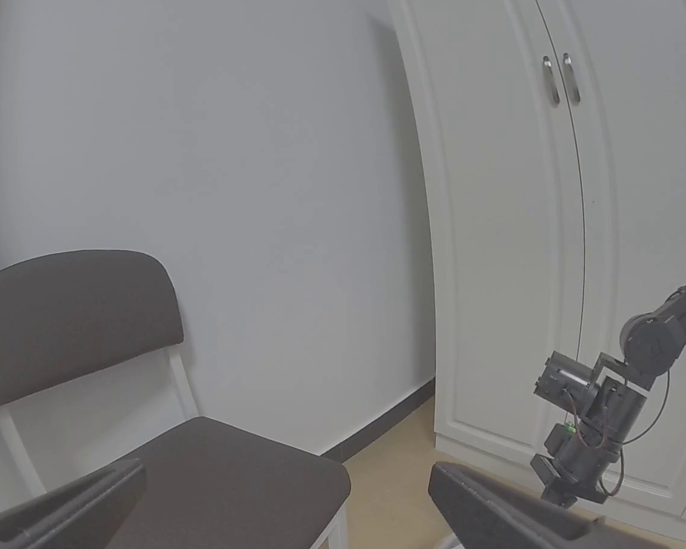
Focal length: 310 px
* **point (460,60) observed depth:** 28.3 in
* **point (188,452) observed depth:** 16.8 in
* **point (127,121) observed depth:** 20.3 in
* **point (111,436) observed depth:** 18.5 in
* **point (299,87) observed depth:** 32.6 in
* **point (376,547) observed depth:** 24.3 in
